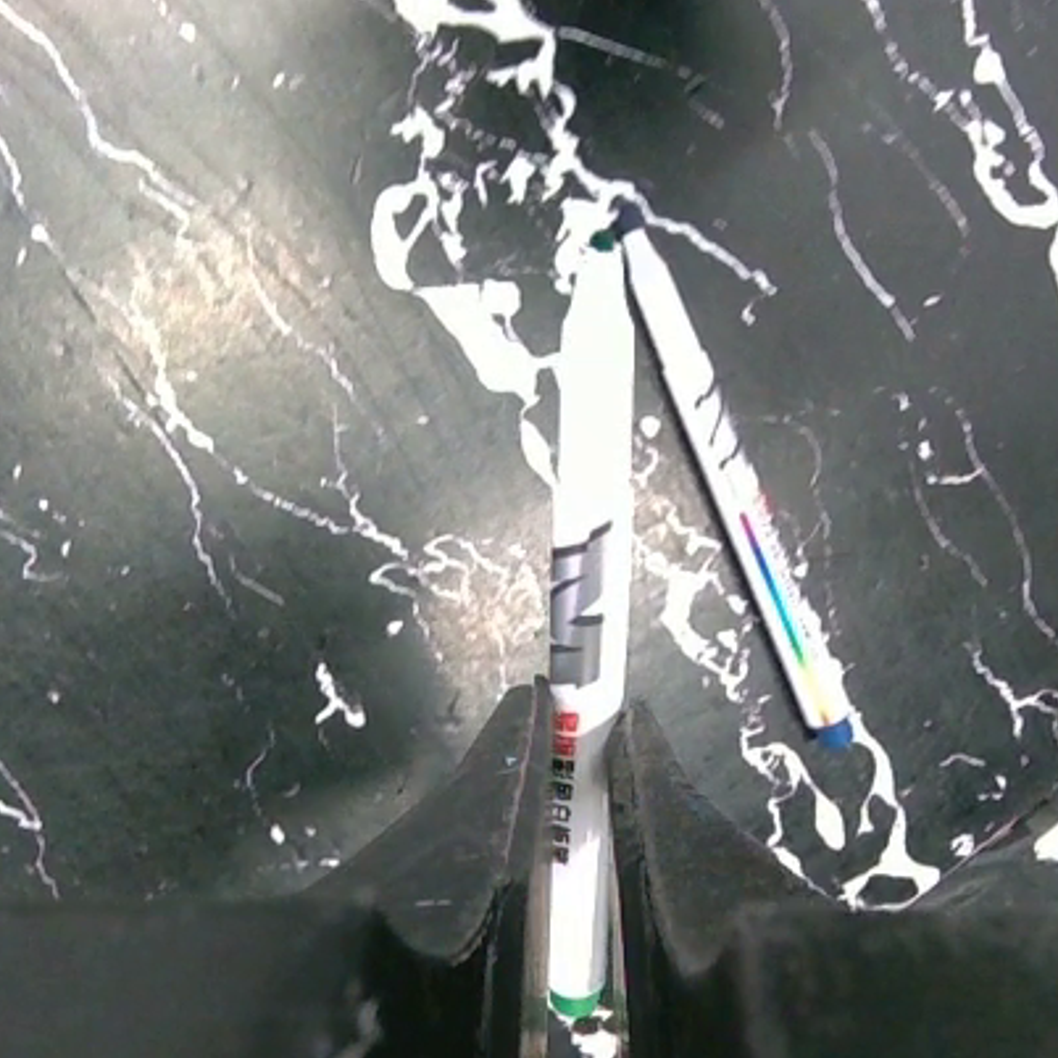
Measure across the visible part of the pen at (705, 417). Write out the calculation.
Physical span ≈ 13.4 cm
Opposite edges: (620, 211), (843, 746)
Apparent span = √((843 - 620)² + (746 - 211)²) = 580 px
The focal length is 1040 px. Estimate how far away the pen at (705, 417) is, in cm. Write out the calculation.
Depth = focal length · physical span / apparent span = 1040 · 13.4 / 580 = 24.0 cm
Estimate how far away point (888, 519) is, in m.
0.255
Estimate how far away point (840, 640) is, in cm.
25.6
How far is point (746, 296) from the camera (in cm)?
23.6
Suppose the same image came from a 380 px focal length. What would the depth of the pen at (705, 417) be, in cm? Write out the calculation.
Depth = focal length · physical span / apparent span = 380 · 13.4 / 580 = 8.8 cm
